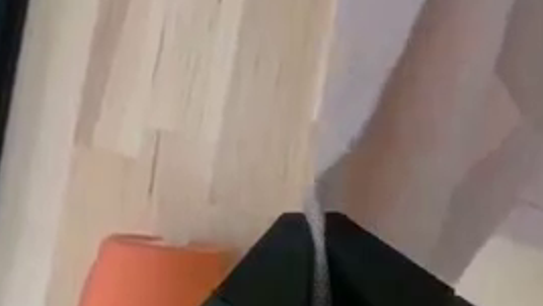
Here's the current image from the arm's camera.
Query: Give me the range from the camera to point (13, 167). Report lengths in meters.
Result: I'd say 0.364 meters.
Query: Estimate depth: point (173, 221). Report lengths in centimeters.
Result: I'd estimate 31.0 centimeters.
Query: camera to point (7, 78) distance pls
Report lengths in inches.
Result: Point (7, 78) sits about 14.3 inches away.
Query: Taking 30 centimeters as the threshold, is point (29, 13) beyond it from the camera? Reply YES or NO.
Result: YES.
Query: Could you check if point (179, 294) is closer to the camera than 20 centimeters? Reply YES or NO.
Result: NO.
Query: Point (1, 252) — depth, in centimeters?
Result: 36.4 centimeters, roughly.
